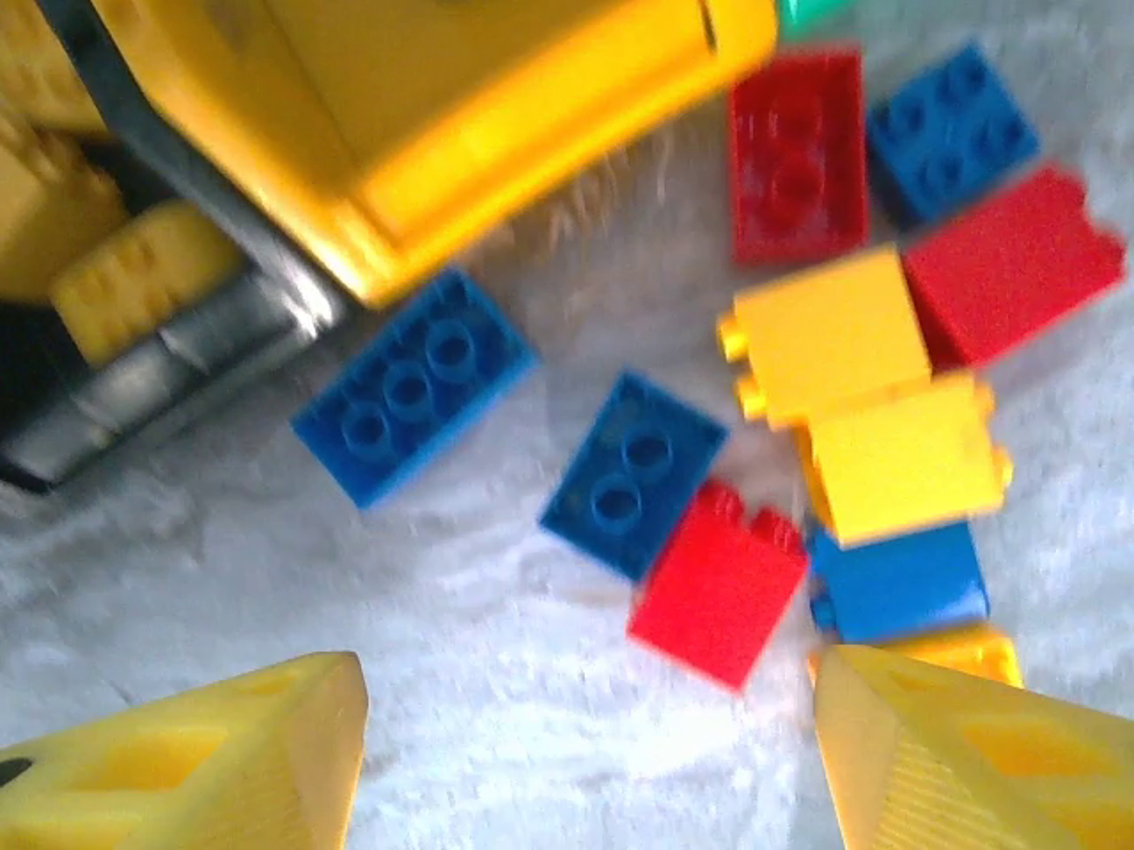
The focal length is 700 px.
Operator: Which side of the red lego at (727, 576), left or right from the camera's view, can a gripper come in from sideways with no risk of bumping the blue brick at (447, 355)?
Robot: Right
Operator: After turning the image a quarter turn clockwise, would the blue brick at (447, 355) sit below or above the red lego at (727, 576)?
Robot: Above
Operator: Which way should the yellow bin at (325, 84) slide to reach the farther side edge of the photo, right or left?
Robot: Right
